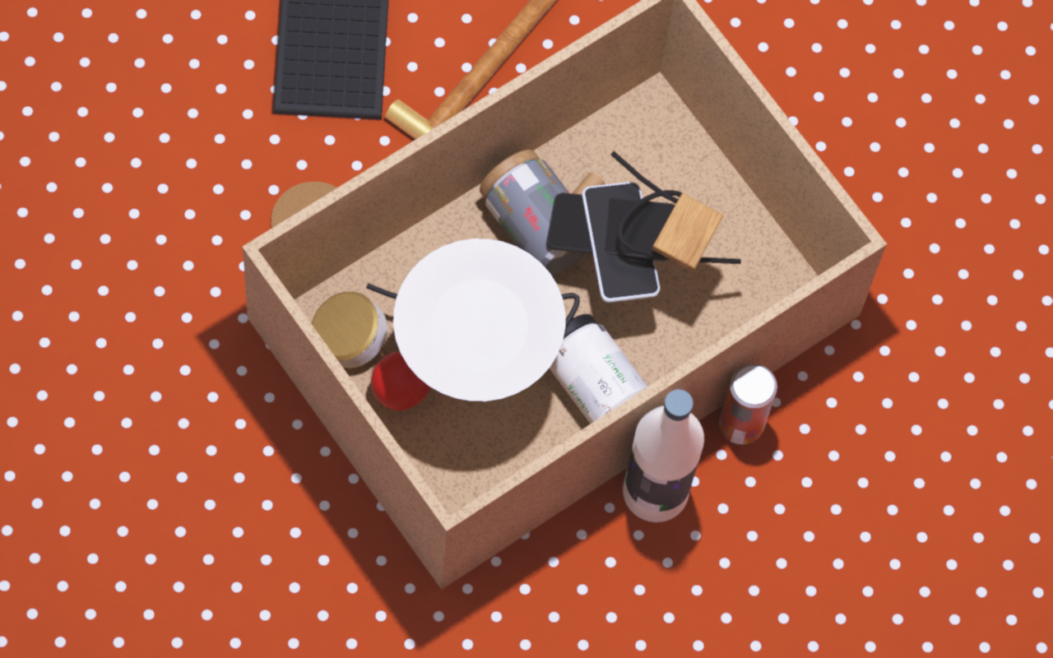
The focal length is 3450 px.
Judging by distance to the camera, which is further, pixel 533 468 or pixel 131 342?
pixel 131 342

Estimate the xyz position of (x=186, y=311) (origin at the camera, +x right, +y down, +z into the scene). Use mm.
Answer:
(-398, -21, 4036)

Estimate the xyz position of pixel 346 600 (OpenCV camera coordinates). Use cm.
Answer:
(-20.4, 30.9, 391.9)

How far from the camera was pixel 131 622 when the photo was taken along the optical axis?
389.8cm

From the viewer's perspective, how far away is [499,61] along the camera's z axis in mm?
4149

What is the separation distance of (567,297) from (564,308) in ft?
0.276

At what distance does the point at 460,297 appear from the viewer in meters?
3.906

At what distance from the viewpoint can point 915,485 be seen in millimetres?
4002

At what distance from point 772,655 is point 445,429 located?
45.8 centimetres

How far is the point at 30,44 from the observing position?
4.150 m

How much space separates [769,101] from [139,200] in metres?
0.759

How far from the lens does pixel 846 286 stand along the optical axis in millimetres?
3920

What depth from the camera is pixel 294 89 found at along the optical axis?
413.0 centimetres

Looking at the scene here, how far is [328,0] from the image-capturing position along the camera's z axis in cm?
417.1

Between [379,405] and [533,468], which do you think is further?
[379,405]

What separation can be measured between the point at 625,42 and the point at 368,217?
1.194ft

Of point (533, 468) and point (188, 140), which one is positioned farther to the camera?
point (188, 140)
